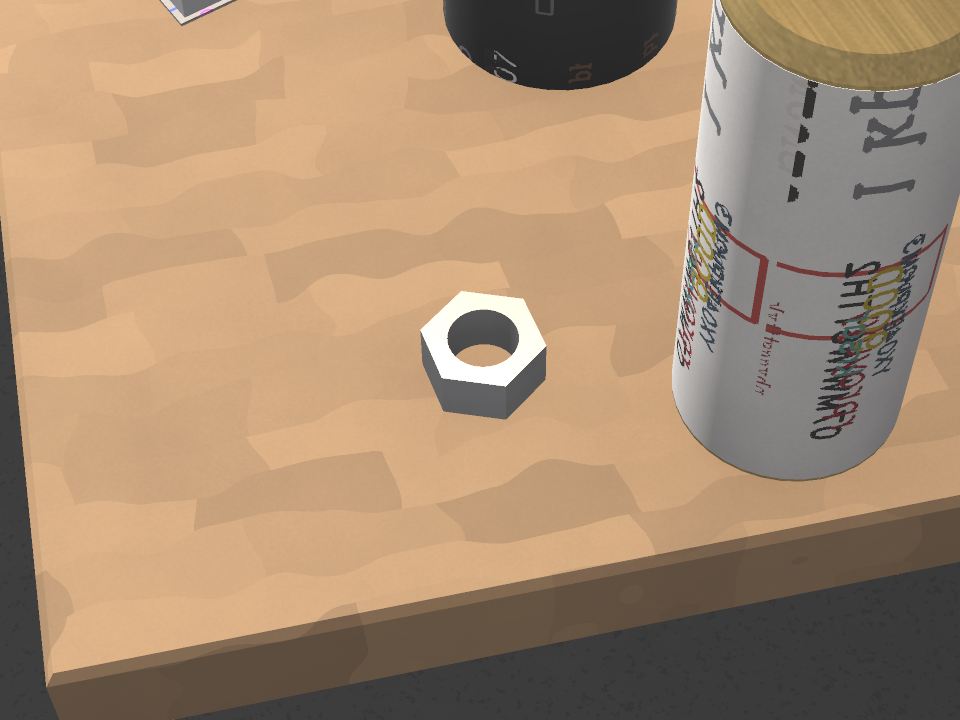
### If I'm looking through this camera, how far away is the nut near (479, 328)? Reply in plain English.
The depth is 18.5 inches.

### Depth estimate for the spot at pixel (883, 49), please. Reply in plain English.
Around 13.6 inches.

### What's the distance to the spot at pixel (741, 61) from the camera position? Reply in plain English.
The camera is 14.1 inches from the spot at pixel (741, 61).

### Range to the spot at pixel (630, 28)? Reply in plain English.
The spot at pixel (630, 28) sits about 19.9 inches away.

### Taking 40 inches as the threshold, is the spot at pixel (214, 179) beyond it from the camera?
No

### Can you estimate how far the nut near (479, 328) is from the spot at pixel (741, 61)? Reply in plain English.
Somewhere around 5.1 inches.

